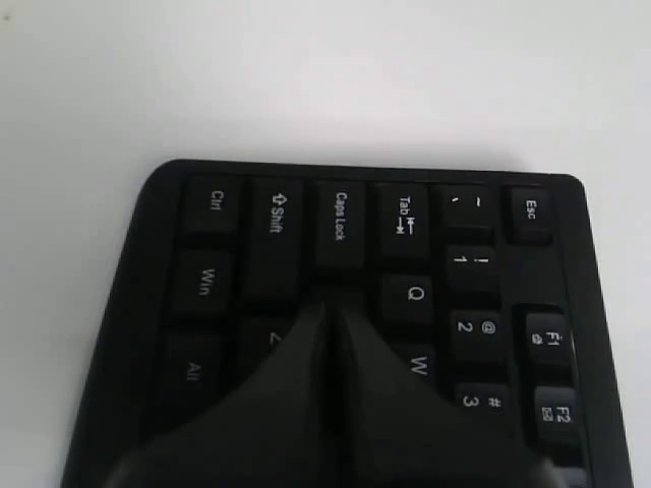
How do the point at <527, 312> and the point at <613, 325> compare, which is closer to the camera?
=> the point at <527, 312>
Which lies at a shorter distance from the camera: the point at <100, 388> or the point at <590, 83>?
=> the point at <100, 388>
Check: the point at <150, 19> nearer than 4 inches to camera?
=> no
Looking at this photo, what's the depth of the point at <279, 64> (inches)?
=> 7.5 inches
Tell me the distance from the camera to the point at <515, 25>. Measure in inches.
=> 8.0 inches
